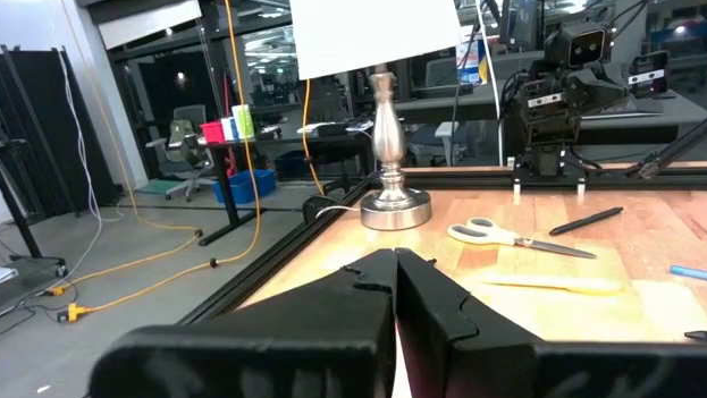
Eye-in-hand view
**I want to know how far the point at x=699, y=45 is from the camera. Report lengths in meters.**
2.93 m.

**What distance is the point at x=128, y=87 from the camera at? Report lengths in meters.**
4.51 m.

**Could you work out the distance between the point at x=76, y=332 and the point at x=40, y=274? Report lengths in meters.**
1.10 m.

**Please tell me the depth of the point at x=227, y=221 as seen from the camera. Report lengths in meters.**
3.39 m.

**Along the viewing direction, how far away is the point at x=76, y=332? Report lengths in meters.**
2.01 m.

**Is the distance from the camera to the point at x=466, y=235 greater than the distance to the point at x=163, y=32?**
No.

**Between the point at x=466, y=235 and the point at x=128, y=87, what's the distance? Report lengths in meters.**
5.11 m.

